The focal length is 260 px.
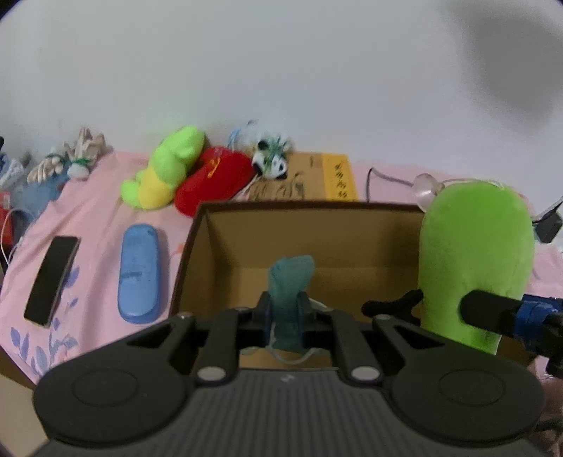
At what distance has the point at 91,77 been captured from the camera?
0.361 metres

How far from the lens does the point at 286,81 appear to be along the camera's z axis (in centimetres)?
41.3

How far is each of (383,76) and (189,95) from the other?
36.5 centimetres

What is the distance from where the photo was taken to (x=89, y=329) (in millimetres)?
247

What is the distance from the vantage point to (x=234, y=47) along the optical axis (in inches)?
14.28

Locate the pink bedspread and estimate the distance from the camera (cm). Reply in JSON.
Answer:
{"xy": [95, 211], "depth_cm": 38.3}

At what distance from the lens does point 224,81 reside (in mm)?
410

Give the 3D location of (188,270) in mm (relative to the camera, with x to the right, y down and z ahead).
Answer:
(-88, 31, 211)

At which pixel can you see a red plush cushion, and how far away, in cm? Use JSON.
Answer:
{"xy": [215, 183], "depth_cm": 38.7}

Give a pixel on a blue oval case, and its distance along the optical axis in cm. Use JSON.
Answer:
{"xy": [141, 274], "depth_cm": 28.9}

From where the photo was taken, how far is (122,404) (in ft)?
0.138

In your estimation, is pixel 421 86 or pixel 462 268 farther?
pixel 421 86

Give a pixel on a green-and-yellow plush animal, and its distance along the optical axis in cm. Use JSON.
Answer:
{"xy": [164, 167], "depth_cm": 35.4}

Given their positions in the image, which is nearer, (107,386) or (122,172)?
(107,386)

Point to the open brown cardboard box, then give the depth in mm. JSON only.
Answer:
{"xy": [306, 243], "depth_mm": 304}

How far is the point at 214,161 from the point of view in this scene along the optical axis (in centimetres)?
41.4

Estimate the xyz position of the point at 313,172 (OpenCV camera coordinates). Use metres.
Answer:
(0.043, -0.115, 0.478)

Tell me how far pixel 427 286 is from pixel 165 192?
0.385 m

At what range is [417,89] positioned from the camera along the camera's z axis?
401 millimetres

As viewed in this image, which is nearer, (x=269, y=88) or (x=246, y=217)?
(x=246, y=217)

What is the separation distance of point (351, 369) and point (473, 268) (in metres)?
0.098

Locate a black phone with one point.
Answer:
(51, 281)

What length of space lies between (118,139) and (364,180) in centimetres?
55.7
